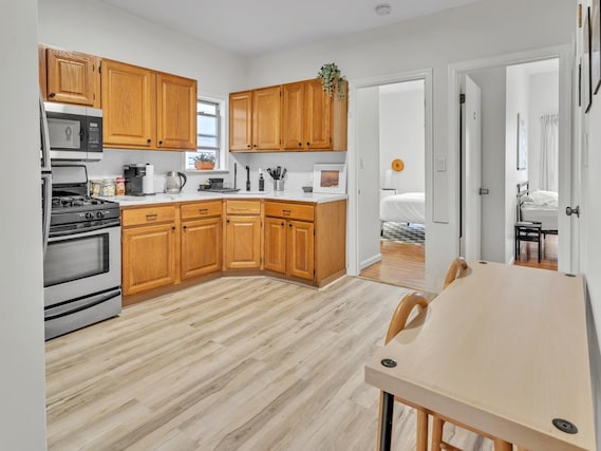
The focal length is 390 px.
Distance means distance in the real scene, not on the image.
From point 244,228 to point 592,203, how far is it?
3.46m

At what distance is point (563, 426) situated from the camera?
2.19 ft

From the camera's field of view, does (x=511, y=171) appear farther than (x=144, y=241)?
Yes

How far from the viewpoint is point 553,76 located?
684cm

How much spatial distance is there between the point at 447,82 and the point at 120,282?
339 centimetres

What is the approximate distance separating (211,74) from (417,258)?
3.51 metres

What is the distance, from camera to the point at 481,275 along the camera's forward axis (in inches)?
62.4

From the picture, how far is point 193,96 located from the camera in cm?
426

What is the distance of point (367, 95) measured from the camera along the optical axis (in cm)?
457

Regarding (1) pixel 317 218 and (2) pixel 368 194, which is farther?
(2) pixel 368 194

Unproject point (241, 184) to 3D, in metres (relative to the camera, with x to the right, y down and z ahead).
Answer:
(-0.78, -0.55, 5.27)

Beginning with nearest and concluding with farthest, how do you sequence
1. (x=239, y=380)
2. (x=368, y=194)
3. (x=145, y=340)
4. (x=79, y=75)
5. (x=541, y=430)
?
(x=541, y=430) → (x=239, y=380) → (x=145, y=340) → (x=79, y=75) → (x=368, y=194)

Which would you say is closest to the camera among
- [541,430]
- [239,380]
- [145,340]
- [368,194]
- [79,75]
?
[541,430]

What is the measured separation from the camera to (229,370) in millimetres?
2361

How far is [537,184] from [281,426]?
23.5 feet

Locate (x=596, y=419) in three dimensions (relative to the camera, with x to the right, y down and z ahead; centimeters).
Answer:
(88, 58, 114)

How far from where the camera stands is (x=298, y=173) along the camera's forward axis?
490 cm

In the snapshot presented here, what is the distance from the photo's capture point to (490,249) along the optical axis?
14.9ft

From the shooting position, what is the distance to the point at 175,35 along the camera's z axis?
4.33 meters

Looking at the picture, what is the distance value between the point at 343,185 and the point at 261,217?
99 cm

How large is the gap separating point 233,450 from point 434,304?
1089 millimetres

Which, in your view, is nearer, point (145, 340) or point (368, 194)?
point (145, 340)

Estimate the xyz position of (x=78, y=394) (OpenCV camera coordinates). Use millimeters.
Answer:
(-1169, 892, 2123)
